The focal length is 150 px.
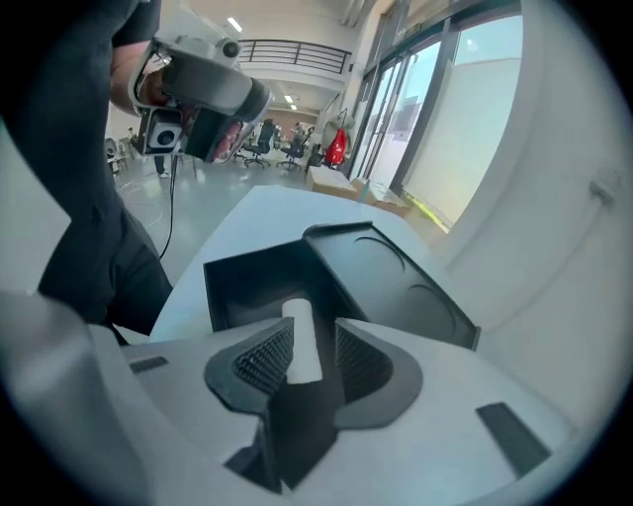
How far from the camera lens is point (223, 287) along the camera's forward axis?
0.171 metres

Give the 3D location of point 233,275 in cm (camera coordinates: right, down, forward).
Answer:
(-10.4, 3.3, 17.3)

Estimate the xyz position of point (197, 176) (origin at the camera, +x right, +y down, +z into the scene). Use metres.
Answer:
(-2.180, -1.339, 2.152)

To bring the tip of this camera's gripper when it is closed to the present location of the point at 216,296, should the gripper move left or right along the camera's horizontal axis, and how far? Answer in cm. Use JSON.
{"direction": "left", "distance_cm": 10.7}

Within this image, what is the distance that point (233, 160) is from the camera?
3169 mm

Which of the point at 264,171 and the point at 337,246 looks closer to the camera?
the point at 337,246

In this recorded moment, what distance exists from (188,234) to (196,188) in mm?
1192

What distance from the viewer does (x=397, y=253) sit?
0.220 metres

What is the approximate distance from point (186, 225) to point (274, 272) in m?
1.686

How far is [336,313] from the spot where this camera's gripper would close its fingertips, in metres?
0.066

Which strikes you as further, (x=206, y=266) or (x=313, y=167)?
(x=313, y=167)

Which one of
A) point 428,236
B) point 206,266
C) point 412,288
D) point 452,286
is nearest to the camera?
point 206,266

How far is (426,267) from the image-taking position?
0.356 metres

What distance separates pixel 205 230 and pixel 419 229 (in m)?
1.954

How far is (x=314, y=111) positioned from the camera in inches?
134.29

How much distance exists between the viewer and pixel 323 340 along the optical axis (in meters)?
0.175

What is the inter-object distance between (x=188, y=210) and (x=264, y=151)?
2.437 meters

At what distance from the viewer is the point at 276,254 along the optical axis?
0.193m

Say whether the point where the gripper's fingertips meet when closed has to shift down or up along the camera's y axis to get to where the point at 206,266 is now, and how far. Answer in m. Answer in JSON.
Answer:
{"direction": "up", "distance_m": 0.034}

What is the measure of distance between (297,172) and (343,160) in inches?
47.63

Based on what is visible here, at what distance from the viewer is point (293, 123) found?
3.338 m

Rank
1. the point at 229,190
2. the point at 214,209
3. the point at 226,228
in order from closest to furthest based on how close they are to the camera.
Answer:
the point at 226,228
the point at 214,209
the point at 229,190

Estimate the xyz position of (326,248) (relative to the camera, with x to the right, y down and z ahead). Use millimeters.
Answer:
(14, -1, 190)

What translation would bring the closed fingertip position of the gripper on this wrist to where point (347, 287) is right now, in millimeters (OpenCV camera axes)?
(40, -14, 43)

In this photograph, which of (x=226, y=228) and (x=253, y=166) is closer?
(x=226, y=228)

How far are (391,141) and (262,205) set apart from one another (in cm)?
179.4

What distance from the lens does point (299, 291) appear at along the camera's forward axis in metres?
0.224
